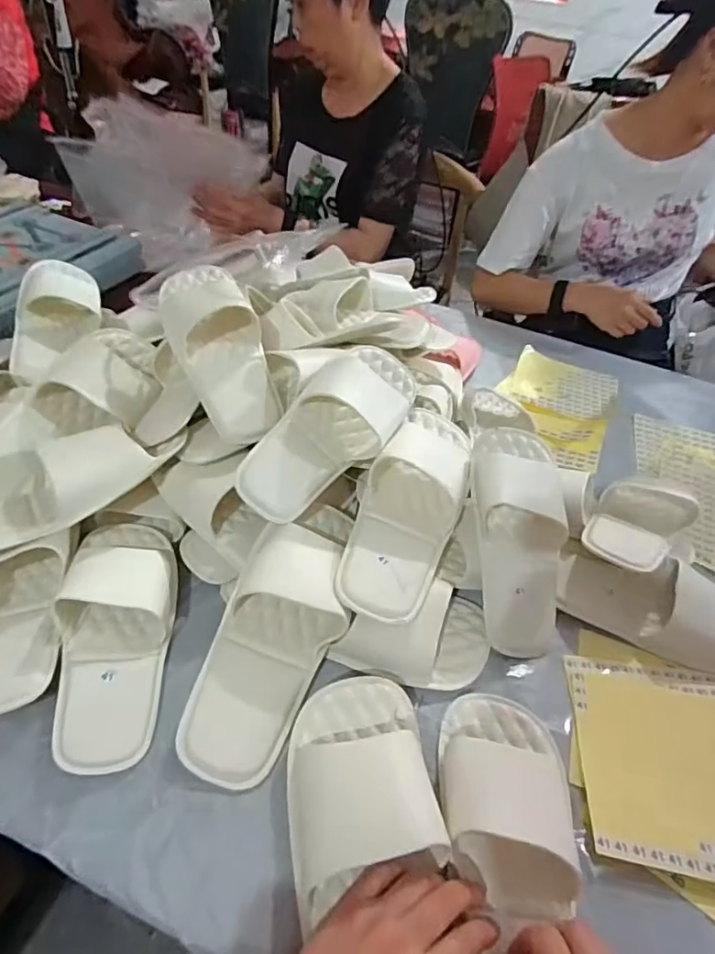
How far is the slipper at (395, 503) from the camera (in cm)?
55.3
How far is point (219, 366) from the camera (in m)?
0.558
